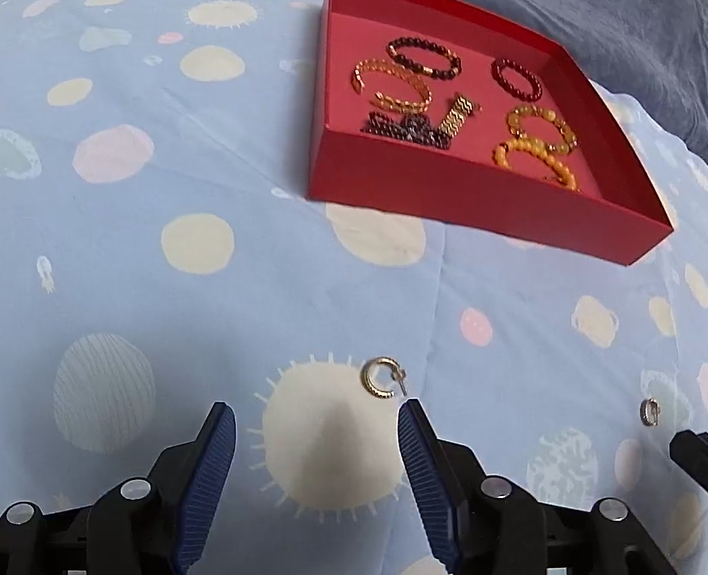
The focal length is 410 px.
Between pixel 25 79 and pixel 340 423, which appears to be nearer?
pixel 340 423

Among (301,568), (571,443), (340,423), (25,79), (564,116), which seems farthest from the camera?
(564,116)

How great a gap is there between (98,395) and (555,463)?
0.680 ft

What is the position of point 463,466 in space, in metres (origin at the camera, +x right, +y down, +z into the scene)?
(0.025, 0.040, 0.084)

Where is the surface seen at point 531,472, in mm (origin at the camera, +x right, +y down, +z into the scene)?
(85, 85, 167)

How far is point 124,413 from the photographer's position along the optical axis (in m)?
0.14

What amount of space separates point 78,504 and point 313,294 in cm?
13.3

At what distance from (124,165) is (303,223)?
101 mm

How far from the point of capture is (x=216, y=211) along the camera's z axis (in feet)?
0.61

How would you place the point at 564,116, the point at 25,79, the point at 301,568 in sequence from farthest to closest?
the point at 564,116 > the point at 25,79 > the point at 301,568

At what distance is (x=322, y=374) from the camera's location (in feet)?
0.54

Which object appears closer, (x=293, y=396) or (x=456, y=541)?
(x=456, y=541)

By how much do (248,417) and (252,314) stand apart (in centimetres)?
4.3

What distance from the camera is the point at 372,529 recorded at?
0.458 feet

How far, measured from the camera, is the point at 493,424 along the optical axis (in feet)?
0.57

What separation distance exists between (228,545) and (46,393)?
9.4 centimetres

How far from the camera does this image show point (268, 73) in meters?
0.25

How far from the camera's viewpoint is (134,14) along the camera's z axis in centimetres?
26.4

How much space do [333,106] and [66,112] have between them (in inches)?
6.77

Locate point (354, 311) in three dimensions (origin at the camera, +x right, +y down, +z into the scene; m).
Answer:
(0.000, 0.011, 0.182)

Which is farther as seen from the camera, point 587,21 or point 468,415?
point 587,21

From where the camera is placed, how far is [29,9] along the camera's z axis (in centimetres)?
24.9

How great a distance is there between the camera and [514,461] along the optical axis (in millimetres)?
167
